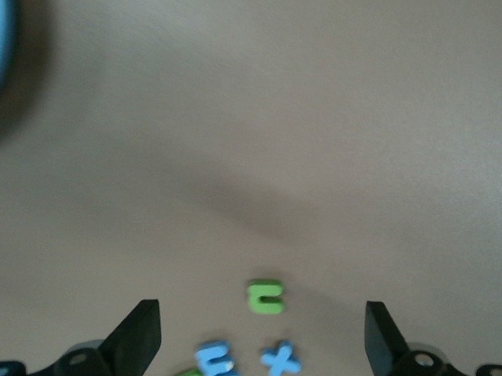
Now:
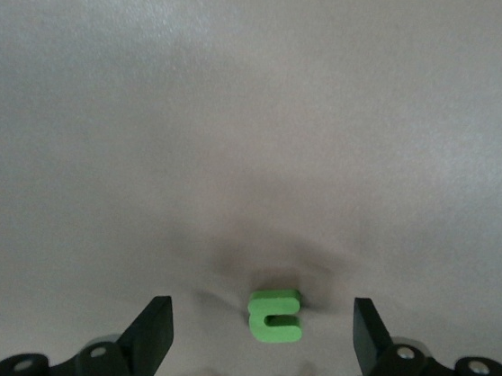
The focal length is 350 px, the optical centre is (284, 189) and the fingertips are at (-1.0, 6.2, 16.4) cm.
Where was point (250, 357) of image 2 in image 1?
[248, 323]
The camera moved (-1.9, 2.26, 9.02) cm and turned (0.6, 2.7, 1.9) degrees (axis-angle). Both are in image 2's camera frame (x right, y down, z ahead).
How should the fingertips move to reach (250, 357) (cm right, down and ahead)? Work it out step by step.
In image 1: (248, 323)
Lens distortion: small
Corrected for the turn = (248, 323) rotated by (-0.6, -2.7, -1.9) degrees = (236, 329)
Shift in y = 329 − 357 = -28 px
Pixels from centre = 329 − 189 = 140 px
Depth = (focal length × move down − pixels from centre × move ahead) ÷ shift = (350 × 2.26 − 140 × 9.02) ÷ (-28) = (791 − 1262.8) ÷ (-28) = -471.8 ÷ (-28) = 16.9 cm
Right of the camera = (x − centre x) × depth ÷ focal length = (250 − 284) × 16.9 ÷ 350 = -1.6 cm
Down from the camera = (y − centre y) × depth ÷ focal length = (357 − 189) × 16.9 ÷ 350 = 8.1 cm
Offset = (right, down, depth) − fingertips = (-1.6, 8.1, 16.9) − (-1.0, 6.2, 16.4) = (-0.6, 1.9, 0.5) cm
Would the fingertips close on that exact spot? no
